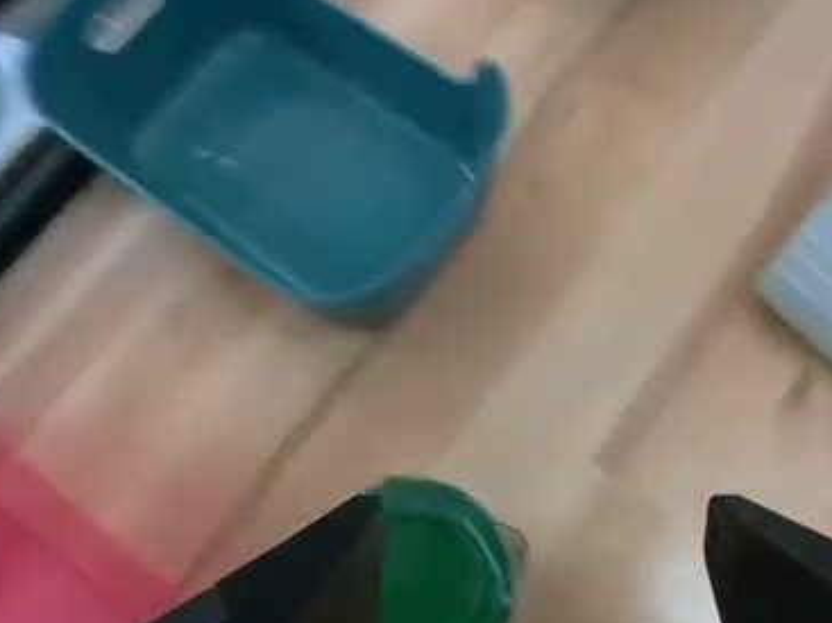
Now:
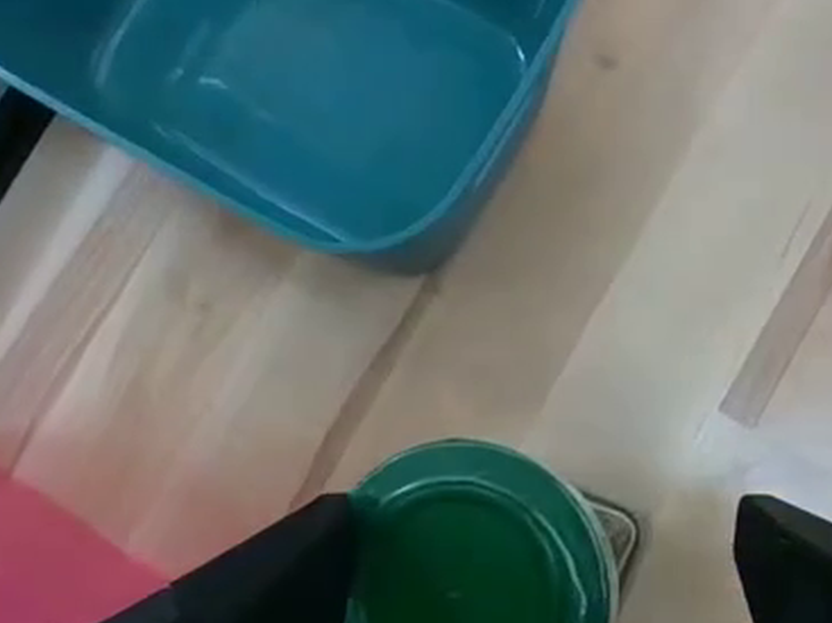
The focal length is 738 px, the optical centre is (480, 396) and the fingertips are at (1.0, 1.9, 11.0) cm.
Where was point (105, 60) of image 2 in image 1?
[146, 138]
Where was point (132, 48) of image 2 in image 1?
[172, 131]
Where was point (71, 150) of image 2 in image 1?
[107, 201]
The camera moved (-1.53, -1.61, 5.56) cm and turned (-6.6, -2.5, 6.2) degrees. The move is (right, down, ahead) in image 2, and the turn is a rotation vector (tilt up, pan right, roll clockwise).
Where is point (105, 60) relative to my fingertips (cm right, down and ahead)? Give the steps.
Same point in image 1: (146, 138)
Lens distortion: small
Without the rotation = (146, 138) rotated by (6.6, 2.5, -6.2) degrees = (139, 82)
Shift in x = 139 - 105 = 34 px
Pixels from centre = 139 - 480 = -341 px
Depth = (focal length * move right - pixels from centre * move ahead) / shift = (738 * (-1.53) - (-341) * 5.56) / 34 = (-1129.14 - (-1895.96)) / 34 = 766.82 / 34 = 22.6 cm
Right of the camera: about -11.6 cm
Down from the camera: about -10.5 cm
From the fingertips = (right, down, depth) - fingertips = (-11.6, -10.5, 22.6) - (1.0, 1.9, 11.0) = (-12.6, -12.4, 11.6) cm
Would closing now pinch that exact spot? no
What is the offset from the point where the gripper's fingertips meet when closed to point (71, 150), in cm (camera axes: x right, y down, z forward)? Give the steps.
Same point in image 1: (107, 201)
Lens distortion: small
Without the rotation = (107, 201) rotated by (6.6, 2.5, -6.2) degrees = (111, 153)
Shift in x = 111 - 71 = 40 px
Pixels from centre = 111 - 480 = -369 px
Depth = (focal length * move right - pixels from centre * move ahead) / shift = (738 * (-1.53) - (-369) * 5.56) / 40 = (-1129.14 - (-2051.64)) / 40 = 922.5 / 40 = 23.1 cm
Right of the camera: about -13.0 cm
Down from the camera: about -7.8 cm
From the fingertips = (right, down, depth) - fingertips = (-13.0, -7.8, 23.1) - (1.0, 1.9, 11.0) = (-14.0, -9.7, 12.1) cm
Would closing now pinch that exact spot? no
